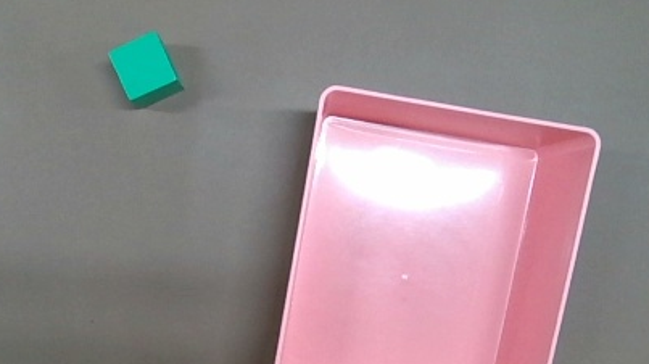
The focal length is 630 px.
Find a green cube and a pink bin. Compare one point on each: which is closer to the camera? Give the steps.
Green cube: pixel (148, 74), depth: about 56.9 cm
Pink bin: pixel (442, 215), depth: about 62.9 cm
Depths: 56.9 < 62.9
Closer to the camera: green cube
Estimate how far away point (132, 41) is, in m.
0.615
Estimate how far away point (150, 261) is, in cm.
64.4
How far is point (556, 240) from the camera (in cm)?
56.5
